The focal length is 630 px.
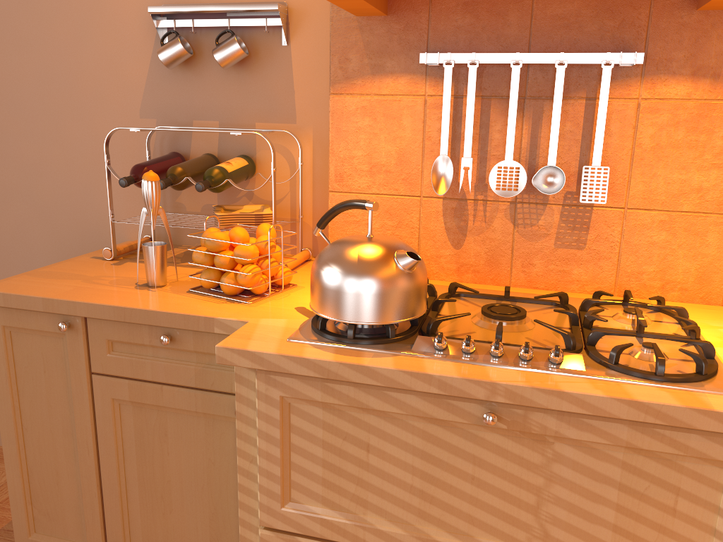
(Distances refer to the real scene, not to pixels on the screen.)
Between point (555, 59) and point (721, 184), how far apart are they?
48 cm

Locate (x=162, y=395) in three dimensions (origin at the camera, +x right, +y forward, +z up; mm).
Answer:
(-463, 1458, -290)

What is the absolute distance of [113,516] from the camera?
159 centimetres

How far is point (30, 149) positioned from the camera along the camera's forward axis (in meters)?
2.11

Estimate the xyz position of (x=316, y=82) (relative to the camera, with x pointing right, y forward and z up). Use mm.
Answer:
(-129, 1797, 542)

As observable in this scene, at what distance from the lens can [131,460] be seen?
1542mm

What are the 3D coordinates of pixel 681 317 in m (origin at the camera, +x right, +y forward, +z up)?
(0.65, 1.27, -0.09)

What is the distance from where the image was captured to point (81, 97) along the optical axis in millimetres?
2013

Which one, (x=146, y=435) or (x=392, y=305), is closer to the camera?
(x=392, y=305)

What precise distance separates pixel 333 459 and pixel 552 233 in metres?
0.79

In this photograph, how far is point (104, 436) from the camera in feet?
5.03

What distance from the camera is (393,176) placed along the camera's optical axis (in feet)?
5.41

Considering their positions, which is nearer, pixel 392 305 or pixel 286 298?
pixel 392 305

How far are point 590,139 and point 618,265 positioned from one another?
0.32 metres

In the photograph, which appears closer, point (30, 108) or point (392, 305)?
point (392, 305)

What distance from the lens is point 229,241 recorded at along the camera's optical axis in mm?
1484

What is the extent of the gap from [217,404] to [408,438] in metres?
0.49

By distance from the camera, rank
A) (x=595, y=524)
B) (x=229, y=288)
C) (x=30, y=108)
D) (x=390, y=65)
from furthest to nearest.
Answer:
1. (x=30, y=108)
2. (x=390, y=65)
3. (x=229, y=288)
4. (x=595, y=524)

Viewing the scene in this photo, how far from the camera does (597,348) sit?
1199mm

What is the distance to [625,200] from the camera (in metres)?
1.51

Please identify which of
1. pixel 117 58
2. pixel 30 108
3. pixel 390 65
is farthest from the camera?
pixel 30 108

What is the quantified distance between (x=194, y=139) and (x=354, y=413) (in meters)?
1.14

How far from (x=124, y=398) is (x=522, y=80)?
4.00 feet
